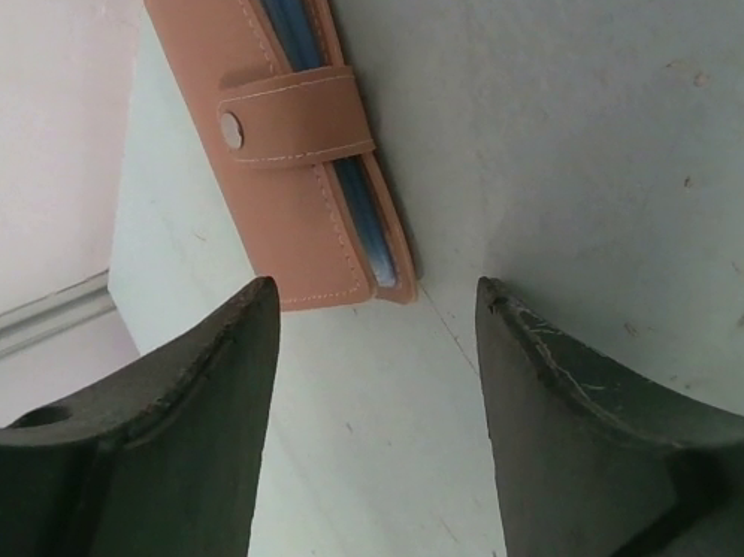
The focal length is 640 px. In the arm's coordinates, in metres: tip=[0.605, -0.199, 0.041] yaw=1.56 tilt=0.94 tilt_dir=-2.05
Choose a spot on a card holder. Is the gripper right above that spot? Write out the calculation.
Card holder: at (275, 114)
Spot straight below the gripper: (382, 286)
Gap right in the picture ~ -0.030 m
Gap up in the picture ~ 0.036 m
Picture right, in the arm's axes = (cos(yaw), sin(yaw)) = (cos(1.56), sin(1.56)) = (0.011, 1.000)
Picture up, in the arm's axes = (-sin(yaw), cos(yaw)) = (-1.000, 0.011)
Move = gap right * picture right + gap up * picture up = -0.030 * (0.011, 1.000) + 0.036 * (-1.000, 0.011) = (-0.036, -0.030) m
Goal = tip + move = (0.605, -0.199) + (-0.036, -0.030) = (0.569, -0.229) m
Length of the move = sqrt((-0.036)**2 + (-0.030)**2) = 0.047 m
Lined up (within 0.02 m)? 0.047 >= 0.02, so no
